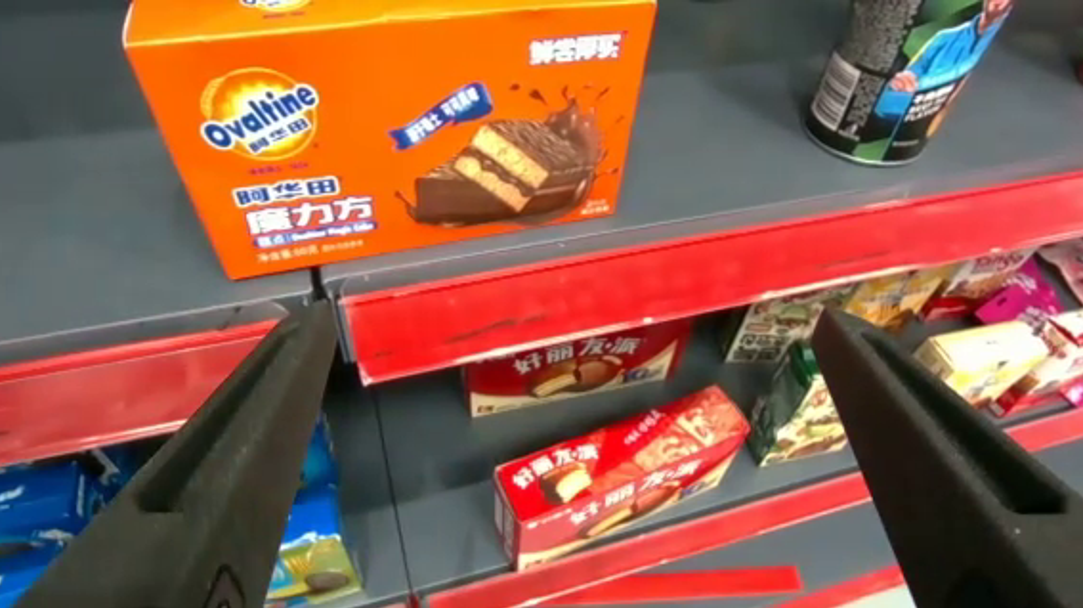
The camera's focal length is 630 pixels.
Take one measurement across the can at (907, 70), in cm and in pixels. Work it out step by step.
Real size ≈ 6.5 cm
Edges: (841, 43), (958, 91)
Size in the image = √((958 − 841)² + (91 − 43)²) = 126 px
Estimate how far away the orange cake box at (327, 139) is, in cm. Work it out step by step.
Real size ≈ 18.0 cm
Edges: (165, 139), (629, 139)
Size in the image = 629 − 165 = 464 px
Distance from the camera = focal length × real size / size in the image = 630 × 18.0 / 464 = 24.4 cm
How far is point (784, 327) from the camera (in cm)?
73.1
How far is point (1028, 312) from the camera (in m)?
0.71
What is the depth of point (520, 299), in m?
0.30
